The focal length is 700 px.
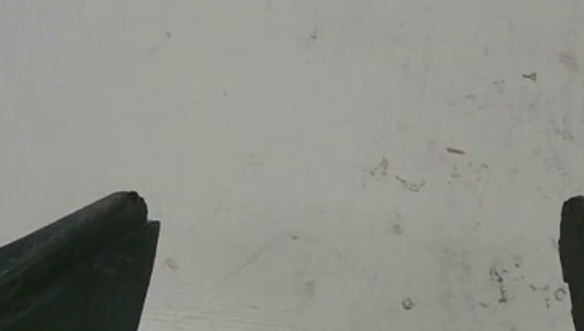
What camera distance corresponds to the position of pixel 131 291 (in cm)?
14.1

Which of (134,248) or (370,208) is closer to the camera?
(134,248)

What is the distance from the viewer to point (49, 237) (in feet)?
0.387

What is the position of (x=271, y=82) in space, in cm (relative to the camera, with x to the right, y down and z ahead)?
(-1.2, -5.4, 45.4)

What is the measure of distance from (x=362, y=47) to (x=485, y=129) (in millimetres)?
101

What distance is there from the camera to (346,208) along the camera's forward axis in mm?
425

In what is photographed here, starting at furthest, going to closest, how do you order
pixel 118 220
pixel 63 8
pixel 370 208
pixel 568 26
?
1. pixel 568 26
2. pixel 63 8
3. pixel 370 208
4. pixel 118 220

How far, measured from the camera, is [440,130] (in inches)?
17.94

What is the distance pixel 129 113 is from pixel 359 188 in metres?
0.147

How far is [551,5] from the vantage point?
0.515m

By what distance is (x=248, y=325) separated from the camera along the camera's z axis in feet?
1.279

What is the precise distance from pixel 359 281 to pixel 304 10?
192mm

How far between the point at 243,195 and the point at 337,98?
91mm

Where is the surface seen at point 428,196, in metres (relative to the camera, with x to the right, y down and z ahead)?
(0.087, 0.020, 0.435)

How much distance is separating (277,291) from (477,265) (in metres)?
0.123

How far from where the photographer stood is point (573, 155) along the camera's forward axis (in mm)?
462

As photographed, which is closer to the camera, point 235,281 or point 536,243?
point 235,281

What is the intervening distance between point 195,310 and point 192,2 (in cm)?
20.5

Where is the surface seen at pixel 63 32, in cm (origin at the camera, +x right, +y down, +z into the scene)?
(-14.1, -8.4, 45.0)

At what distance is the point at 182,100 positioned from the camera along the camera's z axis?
1.447 feet

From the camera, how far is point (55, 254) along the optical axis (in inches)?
4.39

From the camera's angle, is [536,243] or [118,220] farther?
[536,243]

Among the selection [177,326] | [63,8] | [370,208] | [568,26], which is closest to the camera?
[177,326]
